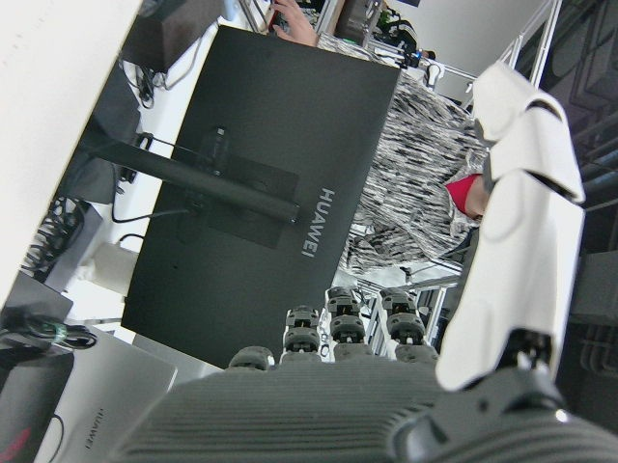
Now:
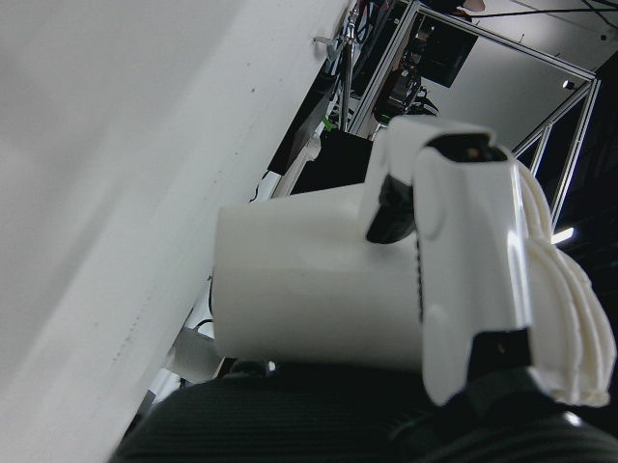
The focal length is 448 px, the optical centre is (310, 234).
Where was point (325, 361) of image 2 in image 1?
out of view
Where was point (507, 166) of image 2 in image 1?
moved
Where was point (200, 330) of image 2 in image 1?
[122, 244]
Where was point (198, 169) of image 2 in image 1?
out of view
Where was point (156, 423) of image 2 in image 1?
on the gripper
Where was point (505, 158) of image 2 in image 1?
on the gripper
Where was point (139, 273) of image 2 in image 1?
out of view
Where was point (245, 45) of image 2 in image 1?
out of view
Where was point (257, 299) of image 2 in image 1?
out of view
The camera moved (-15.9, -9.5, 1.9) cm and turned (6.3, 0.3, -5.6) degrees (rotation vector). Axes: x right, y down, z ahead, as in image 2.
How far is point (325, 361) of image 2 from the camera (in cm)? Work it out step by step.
Match in image 1: out of view, so can't triangulate
Estimated depth ≈ 12.2 cm
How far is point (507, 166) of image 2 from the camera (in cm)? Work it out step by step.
Match in image 1: it moved, so can't triangulate
Estimated depth ≈ 7.8 cm
